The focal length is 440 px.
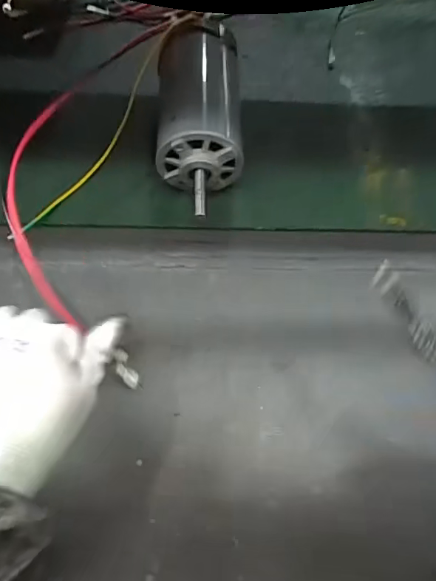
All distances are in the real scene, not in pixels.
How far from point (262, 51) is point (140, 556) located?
536mm

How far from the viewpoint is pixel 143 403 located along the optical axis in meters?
0.364

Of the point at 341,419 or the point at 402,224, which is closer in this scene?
the point at 341,419

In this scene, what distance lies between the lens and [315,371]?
14.91 inches

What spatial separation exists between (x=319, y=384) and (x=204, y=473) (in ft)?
0.393

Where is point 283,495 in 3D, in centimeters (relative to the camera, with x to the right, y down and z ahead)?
(5.0, 15.8, 34.0)

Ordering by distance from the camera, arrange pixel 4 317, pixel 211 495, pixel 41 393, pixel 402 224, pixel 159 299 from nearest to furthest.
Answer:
pixel 41 393
pixel 4 317
pixel 211 495
pixel 159 299
pixel 402 224

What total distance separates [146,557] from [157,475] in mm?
56

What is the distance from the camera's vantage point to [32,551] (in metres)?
0.258

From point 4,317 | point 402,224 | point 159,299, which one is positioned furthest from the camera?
point 402,224

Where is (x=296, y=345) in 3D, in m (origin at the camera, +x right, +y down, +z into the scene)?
(0.069, 0.048, 0.386)

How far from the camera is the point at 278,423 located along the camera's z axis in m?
0.362

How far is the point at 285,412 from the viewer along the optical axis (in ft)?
1.201

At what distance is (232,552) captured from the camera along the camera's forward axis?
32.4cm

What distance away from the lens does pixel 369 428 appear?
0.361 meters

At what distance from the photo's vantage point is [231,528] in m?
0.330

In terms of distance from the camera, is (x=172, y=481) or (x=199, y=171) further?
(x=199, y=171)

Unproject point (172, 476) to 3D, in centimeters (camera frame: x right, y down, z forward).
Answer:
(-3.5, 14.5, 34.4)

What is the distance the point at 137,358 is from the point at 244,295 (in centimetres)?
11.1

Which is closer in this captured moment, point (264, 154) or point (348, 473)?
point (348, 473)

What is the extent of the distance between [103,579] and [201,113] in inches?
15.26

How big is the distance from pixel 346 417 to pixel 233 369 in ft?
0.334

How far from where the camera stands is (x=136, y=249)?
413 millimetres
